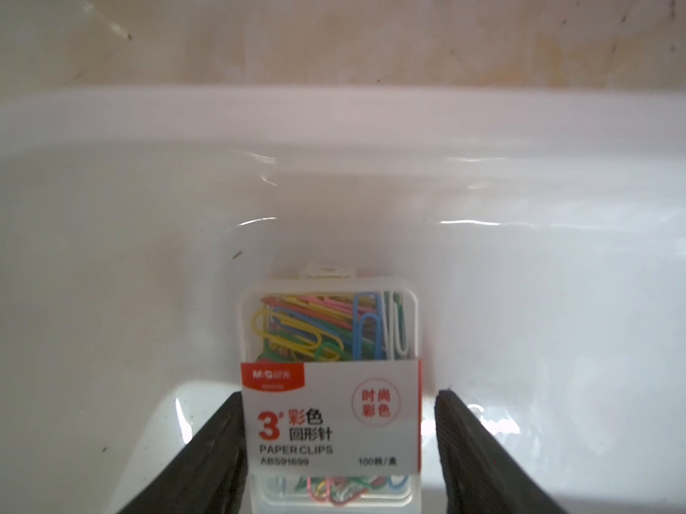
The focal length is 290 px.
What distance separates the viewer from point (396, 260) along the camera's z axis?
3.75 inches

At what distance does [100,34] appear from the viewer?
0.088 meters

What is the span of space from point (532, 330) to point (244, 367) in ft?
0.302

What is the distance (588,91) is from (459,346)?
0.084 m

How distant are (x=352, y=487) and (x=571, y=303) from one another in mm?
86

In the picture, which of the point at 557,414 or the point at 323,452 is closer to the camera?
the point at 323,452

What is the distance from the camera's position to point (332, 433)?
78 millimetres

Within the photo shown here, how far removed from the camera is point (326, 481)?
3.17 inches

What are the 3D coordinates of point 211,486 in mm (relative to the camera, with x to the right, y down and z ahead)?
(-33, 54, 73)

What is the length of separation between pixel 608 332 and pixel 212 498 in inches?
5.03

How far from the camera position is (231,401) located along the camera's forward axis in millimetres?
84

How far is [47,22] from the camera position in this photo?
88 millimetres

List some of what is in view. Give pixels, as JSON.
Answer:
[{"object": "white box", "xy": [325, 112]}]

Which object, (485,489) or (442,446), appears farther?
(442,446)

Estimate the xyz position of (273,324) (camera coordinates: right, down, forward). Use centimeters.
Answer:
(-1.9, 1.7, 7.7)

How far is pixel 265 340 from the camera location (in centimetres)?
7.7

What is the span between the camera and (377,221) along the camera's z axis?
0.304 ft
